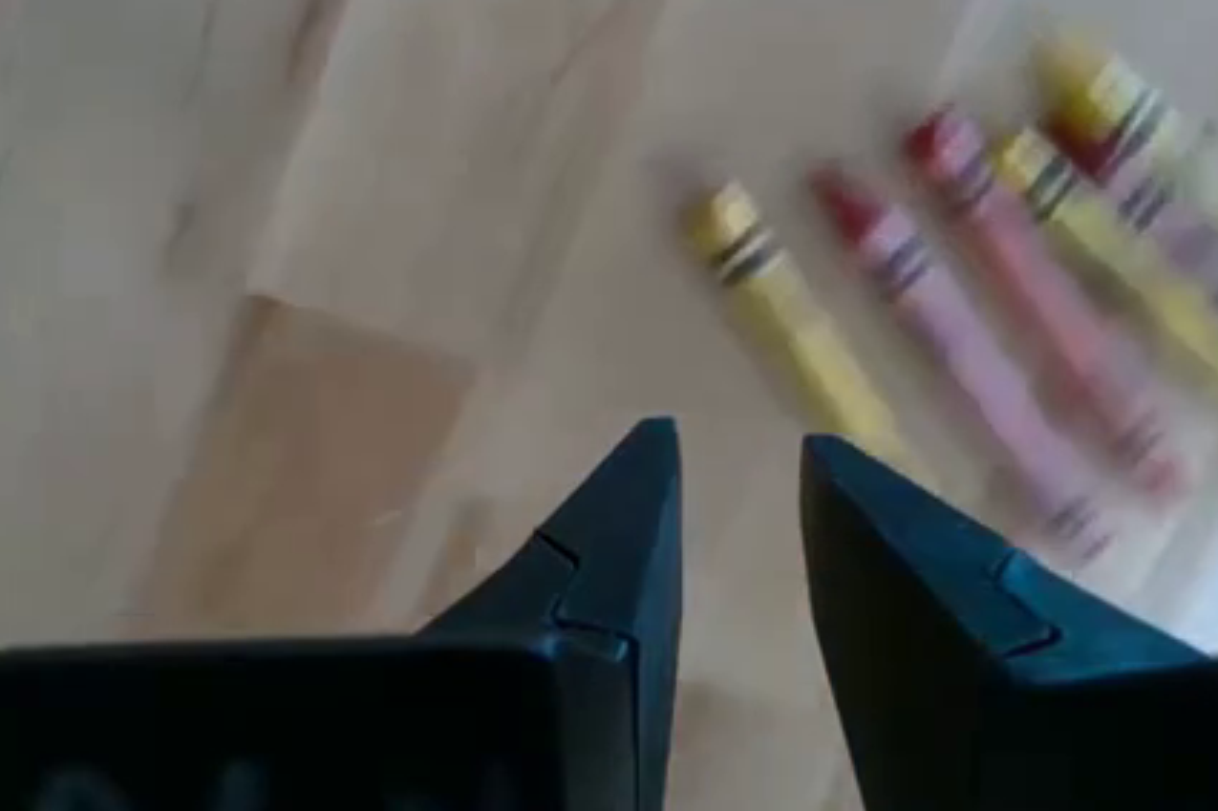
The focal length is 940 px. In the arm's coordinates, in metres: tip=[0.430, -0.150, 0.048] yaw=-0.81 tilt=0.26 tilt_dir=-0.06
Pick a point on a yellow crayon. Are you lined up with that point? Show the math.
Yellow crayon: pixel (783, 319)
Going straight down, the gripper lands at: (680, 360)
Error right in the picture: about 0.018 m
Error up in the picture: about 0.007 m
Picture right, in the arm's axes = (cos(yaw), sin(yaw)) = (cos(-0.81), sin(-0.81)) = (0.689, -0.724)
Picture up, in the arm's axes = (-sin(yaw), cos(yaw)) = (0.724, 0.689)
Move = error right * picture right + error up * picture up = 0.018 * (0.689, -0.724) + 0.007 * (0.724, 0.689) = (0.017, -0.008) m
Target = tip + move = (0.430, -0.150) + (0.017, -0.008) = (0.447, -0.158) m
Length of the move = sqrt(0.017^2 + (-0.008)^2) = 0.019 m
Lined up (within 0.02 m)? 0.019 < 0.02, so yes
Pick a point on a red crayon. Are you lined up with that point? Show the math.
Red crayon: pixel (1101, 376)
Going straight down, the gripper lands at: (680, 360)
Error right in the picture: about 0.077 m
Error up in the picture: about -0.005 m
Picture right, in the arm's axes = (cos(yaw), sin(yaw)) = (cos(-0.81), sin(-0.81)) = (0.689, -0.724)
Picture up, in the arm's axes = (-sin(yaw), cos(yaw)) = (0.724, 0.689)
Move = error right * picture right + error up * picture up = 0.077 * (0.689, -0.724) + (-0.005) * (0.724, 0.689) = (0.049, -0.059) m
Target = tip + move = (0.430, -0.150) + (0.049, -0.059) = (0.479, -0.209) m
Length of the move = sqrt(0.049^2 + (-0.059)^2) = 0.077 m
Lined up (within 0.02 m)? 0.077 >= 0.02, so no
